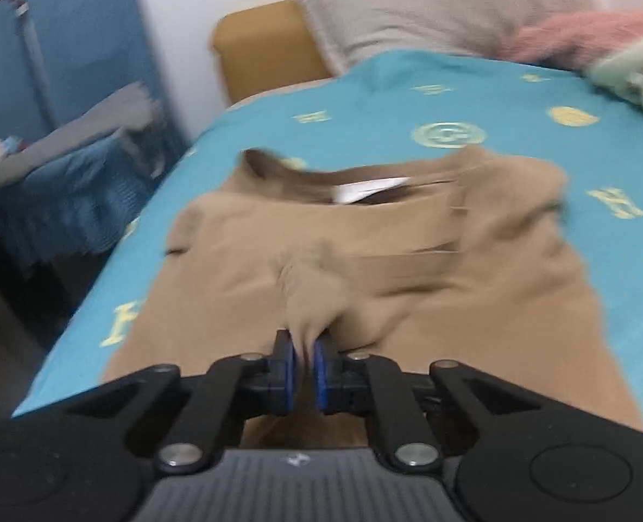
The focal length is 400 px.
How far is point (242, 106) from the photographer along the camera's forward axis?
2.190ft

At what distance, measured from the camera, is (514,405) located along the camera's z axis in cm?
7.4

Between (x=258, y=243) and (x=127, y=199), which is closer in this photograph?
(x=258, y=243)

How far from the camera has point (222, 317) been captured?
19.4 cm

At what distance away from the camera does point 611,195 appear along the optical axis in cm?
28.6

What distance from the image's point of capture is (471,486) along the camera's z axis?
4.9 centimetres

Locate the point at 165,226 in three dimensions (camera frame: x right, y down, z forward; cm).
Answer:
(-15.6, -3.4, 38.3)

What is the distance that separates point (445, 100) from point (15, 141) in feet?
3.696

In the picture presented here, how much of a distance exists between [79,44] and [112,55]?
11.4 centimetres

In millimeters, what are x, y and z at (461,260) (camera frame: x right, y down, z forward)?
(75, 0, 210)

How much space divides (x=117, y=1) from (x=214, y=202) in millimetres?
928

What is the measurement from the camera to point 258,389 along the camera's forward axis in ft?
0.301

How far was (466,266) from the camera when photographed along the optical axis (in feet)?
0.684

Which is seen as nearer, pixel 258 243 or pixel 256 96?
pixel 258 243

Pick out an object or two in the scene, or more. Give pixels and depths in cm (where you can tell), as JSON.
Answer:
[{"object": "plain tan shirt", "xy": [402, 254]}, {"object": "turquoise blanket", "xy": [565, 134], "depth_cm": 39.2}, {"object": "grey pillow", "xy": [435, 4], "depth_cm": 63.3}]

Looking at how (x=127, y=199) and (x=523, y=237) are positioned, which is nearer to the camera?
(x=523, y=237)

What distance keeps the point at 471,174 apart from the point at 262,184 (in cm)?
15.6

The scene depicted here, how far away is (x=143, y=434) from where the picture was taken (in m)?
0.064
